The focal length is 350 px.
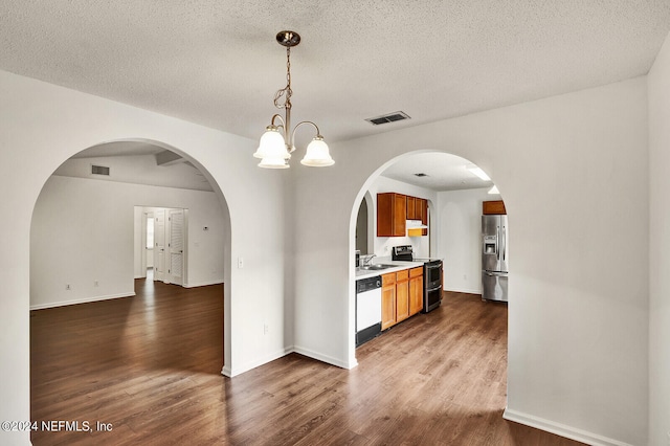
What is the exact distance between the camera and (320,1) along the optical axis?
1559 mm

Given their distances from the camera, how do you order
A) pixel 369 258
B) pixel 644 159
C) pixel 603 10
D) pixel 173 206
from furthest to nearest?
pixel 173 206, pixel 369 258, pixel 644 159, pixel 603 10

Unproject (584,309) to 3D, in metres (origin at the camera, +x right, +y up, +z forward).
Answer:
(1.83, -0.63, 2.54)

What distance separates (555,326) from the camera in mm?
2646

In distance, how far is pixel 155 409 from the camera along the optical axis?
9.66ft

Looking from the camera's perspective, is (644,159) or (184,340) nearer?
(644,159)

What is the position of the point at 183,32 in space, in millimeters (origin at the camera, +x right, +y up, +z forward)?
(-798, 1002, 1829)

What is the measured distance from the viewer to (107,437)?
8.38ft

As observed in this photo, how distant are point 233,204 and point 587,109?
10.5 ft

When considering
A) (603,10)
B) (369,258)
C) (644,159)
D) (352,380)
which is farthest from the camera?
(369,258)

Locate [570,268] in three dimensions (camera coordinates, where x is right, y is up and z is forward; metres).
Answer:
(1.76, -0.34, 2.60)

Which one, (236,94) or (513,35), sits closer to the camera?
(513,35)

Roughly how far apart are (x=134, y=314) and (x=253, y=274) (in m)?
3.62

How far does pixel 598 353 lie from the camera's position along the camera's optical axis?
249 centimetres

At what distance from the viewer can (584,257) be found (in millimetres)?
2543

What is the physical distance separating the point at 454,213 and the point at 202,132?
21.5 ft

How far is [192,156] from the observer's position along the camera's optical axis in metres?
3.37

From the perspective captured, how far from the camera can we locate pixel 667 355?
1.94 meters

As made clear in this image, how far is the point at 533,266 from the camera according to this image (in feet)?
9.04

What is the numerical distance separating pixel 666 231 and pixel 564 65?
1.15 metres

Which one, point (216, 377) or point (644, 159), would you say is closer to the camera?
point (644, 159)

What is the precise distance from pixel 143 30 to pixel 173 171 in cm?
718

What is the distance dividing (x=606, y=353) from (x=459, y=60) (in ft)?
7.45
